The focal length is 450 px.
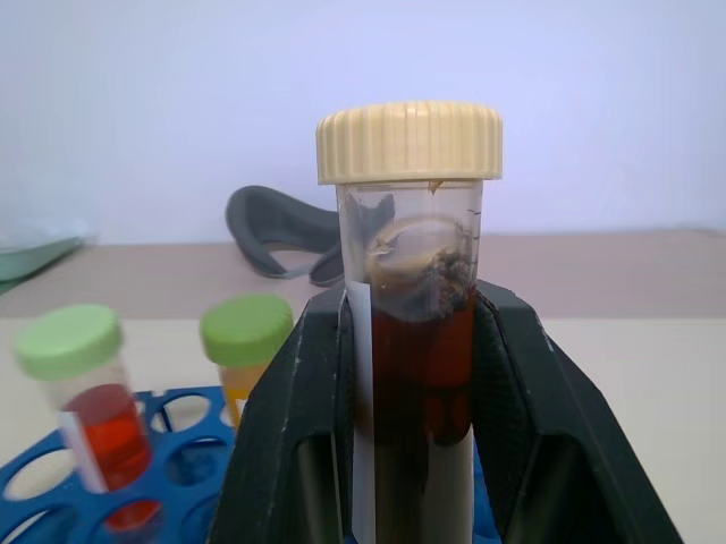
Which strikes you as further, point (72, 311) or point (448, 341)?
point (72, 311)

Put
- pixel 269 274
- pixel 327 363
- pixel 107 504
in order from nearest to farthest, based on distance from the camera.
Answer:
pixel 327 363 < pixel 107 504 < pixel 269 274

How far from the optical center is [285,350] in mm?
69

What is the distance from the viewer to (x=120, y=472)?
0.187 metres

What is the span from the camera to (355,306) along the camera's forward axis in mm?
78

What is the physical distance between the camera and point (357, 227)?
74 millimetres

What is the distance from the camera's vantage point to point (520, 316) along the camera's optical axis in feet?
0.238

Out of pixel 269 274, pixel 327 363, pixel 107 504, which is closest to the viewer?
pixel 327 363

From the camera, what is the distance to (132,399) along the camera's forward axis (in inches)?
7.54

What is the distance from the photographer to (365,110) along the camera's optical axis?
0.223 ft

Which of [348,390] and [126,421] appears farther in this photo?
[126,421]

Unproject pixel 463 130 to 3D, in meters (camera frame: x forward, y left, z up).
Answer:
(0.067, -0.016, 0.021)

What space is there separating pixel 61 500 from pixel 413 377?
0.186 meters

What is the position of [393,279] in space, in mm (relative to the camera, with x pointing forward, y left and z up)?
(72, -6, -1)

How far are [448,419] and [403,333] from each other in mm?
18

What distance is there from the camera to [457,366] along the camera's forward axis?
7.5 centimetres

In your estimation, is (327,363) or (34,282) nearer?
(327,363)

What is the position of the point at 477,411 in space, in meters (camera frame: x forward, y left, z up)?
(0.078, -0.021, -0.025)

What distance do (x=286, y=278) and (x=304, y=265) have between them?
31mm

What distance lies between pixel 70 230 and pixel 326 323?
0.619m

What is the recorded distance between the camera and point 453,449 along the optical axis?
7.9 centimetres
